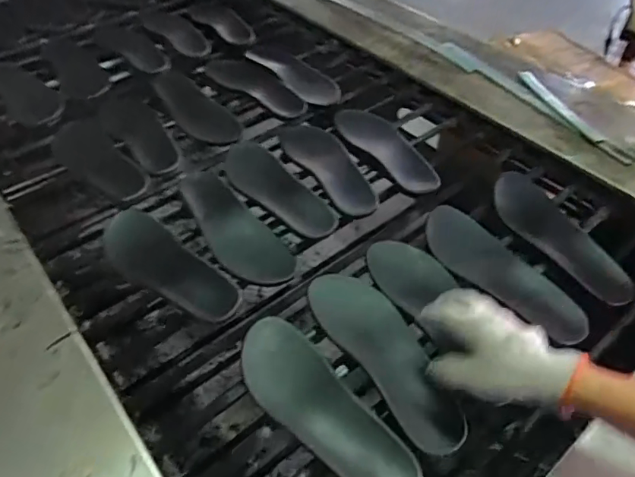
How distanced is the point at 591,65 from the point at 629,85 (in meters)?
0.100

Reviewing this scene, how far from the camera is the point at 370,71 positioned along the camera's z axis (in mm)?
1017

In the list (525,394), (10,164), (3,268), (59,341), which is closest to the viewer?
(525,394)

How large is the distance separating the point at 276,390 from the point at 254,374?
3.3 centimetres

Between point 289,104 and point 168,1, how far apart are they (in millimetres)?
624

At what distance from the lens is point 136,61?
1072 mm

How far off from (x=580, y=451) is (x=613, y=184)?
1.499ft

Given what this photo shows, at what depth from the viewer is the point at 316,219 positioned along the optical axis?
0.778 meters

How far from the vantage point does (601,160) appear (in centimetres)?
81.3

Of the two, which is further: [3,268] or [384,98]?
[384,98]

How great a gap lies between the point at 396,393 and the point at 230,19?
1.063 meters

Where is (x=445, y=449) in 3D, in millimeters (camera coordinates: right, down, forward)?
(141, 232, 544)

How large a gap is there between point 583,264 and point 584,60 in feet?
2.248

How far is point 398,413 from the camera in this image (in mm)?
578

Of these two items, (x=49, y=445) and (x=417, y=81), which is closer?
(x=49, y=445)

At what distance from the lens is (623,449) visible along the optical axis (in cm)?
52.3

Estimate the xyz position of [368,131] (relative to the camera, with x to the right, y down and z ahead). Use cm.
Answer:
(9.3, -19.6, 91.0)

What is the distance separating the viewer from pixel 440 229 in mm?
727

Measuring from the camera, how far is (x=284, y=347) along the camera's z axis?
63.6 cm

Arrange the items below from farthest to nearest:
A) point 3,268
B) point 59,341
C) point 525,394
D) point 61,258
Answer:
point 61,258 > point 3,268 > point 59,341 > point 525,394

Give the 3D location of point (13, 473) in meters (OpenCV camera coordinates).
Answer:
(-0.313, 0.242, 0.509)

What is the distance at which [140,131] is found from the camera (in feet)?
2.982

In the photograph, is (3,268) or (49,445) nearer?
(49,445)
